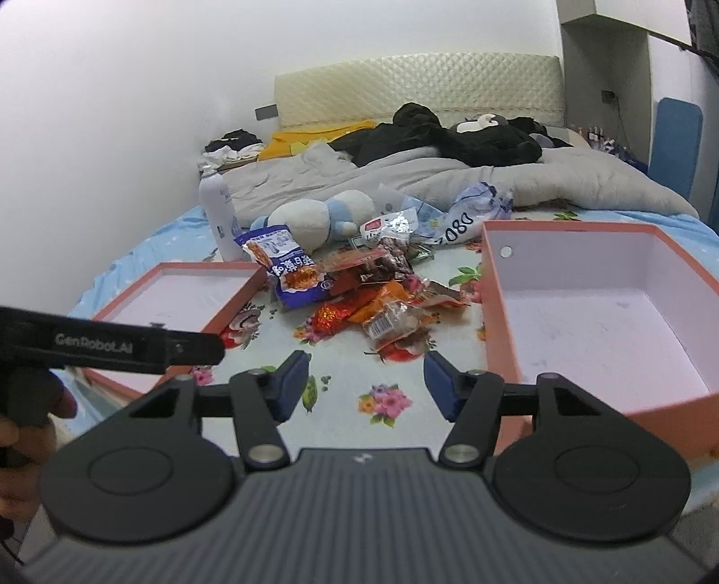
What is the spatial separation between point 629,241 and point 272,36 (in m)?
2.301

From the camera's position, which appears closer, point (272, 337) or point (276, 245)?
point (272, 337)

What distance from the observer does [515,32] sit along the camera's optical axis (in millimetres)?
1455

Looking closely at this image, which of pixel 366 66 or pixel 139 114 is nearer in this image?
pixel 139 114

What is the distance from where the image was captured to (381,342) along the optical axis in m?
0.417

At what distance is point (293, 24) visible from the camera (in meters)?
1.669

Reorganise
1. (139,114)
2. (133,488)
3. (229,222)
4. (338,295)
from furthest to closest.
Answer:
(139,114), (229,222), (338,295), (133,488)

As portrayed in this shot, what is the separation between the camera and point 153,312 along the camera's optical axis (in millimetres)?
555

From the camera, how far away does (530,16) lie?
4.485 feet

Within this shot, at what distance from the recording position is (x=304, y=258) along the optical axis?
545mm

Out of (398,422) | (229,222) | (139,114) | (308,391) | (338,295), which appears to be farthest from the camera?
(139,114)

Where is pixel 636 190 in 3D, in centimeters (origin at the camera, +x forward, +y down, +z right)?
(63.8, -23.6, 71.9)

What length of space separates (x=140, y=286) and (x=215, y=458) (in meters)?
0.749

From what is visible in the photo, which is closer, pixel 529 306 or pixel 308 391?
pixel 308 391

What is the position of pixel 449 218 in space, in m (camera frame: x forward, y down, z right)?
(0.611, -0.116, 0.160)

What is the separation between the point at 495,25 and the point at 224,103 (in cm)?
190.1

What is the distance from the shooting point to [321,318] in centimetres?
47.2

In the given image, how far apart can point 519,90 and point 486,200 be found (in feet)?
5.035

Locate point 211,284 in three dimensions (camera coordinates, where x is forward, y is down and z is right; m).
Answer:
(0.626, 0.009, -0.311)

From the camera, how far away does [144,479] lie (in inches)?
1.63

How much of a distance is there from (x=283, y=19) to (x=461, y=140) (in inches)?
67.50

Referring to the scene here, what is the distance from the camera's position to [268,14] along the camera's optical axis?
1.635 meters

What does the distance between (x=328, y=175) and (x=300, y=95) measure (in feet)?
4.028
